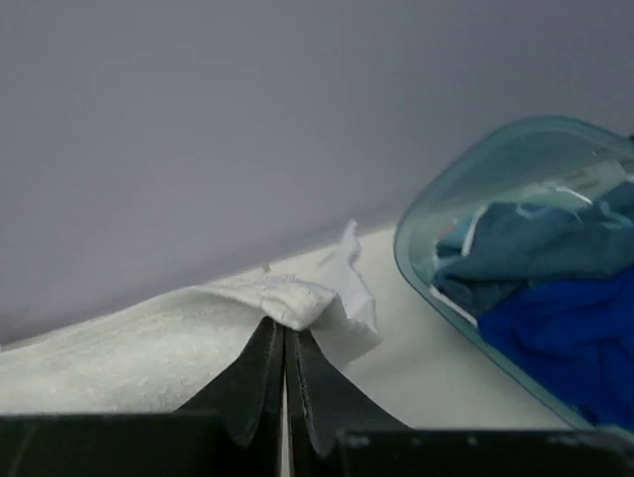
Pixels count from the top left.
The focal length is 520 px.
- Pixel x=52, y=62 or pixel x=415, y=319, which one's closer?
- Pixel x=52, y=62
- Pixel x=50, y=79 or pixel x=149, y=238, which one's closer?
- Pixel x=50, y=79
- Pixel x=509, y=292 or pixel x=75, y=285, which one's closer?
- Pixel x=509, y=292
- what's the real distance pixel x=509, y=292 to pixel x=50, y=79
No need to be exact.
- 48 cm
- What's the distance to pixel x=51, y=115 from the camera position? No need to be exact.
- 50 cm
- What is the Euclidean distance between pixel x=75, y=285 and pixel x=149, y=238? No need to be exact.
- 15 cm
- What is the Euclidean distance between pixel x=51, y=115 and pixel x=415, y=319? No need to be exact.
- 43 cm
